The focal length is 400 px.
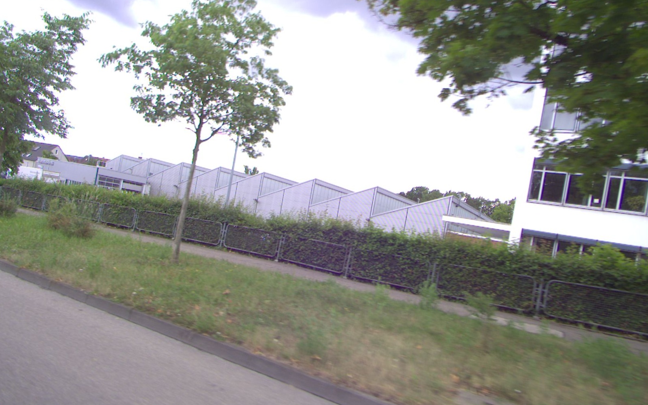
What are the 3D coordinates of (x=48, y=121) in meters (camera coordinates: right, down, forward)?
(-8.61, -2.42, 12.63)

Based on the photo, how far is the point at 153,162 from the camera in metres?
72.6

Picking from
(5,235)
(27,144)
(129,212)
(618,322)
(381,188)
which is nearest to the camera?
(618,322)

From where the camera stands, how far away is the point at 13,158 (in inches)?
1177

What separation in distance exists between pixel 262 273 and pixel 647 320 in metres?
8.02

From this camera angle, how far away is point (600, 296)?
337 inches

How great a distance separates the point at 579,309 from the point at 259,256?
910 cm

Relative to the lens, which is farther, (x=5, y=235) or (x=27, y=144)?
(x=27, y=144)

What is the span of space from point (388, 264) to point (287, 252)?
3.42m

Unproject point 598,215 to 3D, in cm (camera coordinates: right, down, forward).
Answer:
(1353, 62, 1959)

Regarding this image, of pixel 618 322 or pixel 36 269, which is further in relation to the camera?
pixel 618 322

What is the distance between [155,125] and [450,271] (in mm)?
7758

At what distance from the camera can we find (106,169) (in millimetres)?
63335

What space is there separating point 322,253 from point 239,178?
56017 mm

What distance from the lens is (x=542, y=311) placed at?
8943 millimetres

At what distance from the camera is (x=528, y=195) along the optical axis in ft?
70.1

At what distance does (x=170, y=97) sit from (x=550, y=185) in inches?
1001

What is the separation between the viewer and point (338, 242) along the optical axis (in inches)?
468

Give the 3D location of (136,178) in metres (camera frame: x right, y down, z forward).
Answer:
(-31.65, -3.77, 67.79)

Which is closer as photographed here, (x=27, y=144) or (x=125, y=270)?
(x=125, y=270)

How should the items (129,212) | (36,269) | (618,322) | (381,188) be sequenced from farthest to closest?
(381,188), (129,212), (618,322), (36,269)

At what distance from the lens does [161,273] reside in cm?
694

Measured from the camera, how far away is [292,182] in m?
63.4
